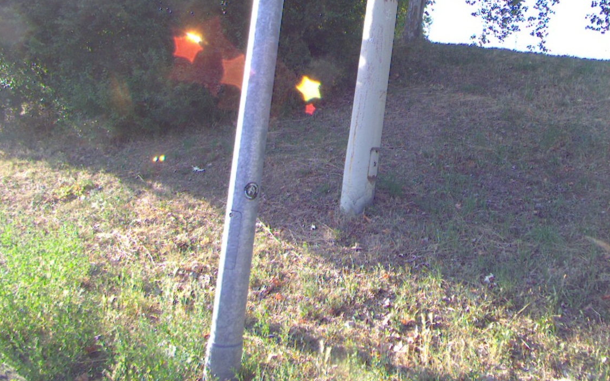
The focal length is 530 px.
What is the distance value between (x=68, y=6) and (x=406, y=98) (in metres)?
5.97

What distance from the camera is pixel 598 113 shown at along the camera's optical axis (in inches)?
324

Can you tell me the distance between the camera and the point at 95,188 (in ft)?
24.7

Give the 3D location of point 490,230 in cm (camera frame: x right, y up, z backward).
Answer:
(184, -39, -511)

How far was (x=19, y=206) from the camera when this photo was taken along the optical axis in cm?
717

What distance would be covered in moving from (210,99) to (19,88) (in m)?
4.07

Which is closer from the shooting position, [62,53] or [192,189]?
[192,189]

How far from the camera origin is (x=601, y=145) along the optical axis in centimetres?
696

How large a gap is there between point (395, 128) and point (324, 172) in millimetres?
2159

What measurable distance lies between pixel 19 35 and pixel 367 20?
688 centimetres

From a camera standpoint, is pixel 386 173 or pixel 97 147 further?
pixel 97 147

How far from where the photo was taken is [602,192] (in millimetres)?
5794

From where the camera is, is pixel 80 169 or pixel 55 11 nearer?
pixel 80 169

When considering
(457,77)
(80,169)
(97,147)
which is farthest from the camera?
(457,77)

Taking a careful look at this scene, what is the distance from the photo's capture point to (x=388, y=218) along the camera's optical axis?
5.53m

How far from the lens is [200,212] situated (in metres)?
6.26

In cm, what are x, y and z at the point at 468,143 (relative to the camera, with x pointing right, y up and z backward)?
(238, 65, -748)

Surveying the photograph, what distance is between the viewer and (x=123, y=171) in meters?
7.94

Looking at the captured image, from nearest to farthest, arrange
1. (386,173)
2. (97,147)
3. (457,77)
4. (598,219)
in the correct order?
(598,219) → (386,173) → (97,147) → (457,77)

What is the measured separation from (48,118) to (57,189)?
13.5 feet

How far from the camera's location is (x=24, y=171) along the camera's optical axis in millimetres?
8673

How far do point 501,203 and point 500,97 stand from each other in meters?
4.40

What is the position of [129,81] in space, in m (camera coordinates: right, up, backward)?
(-2.70, 1.65, -8.74)
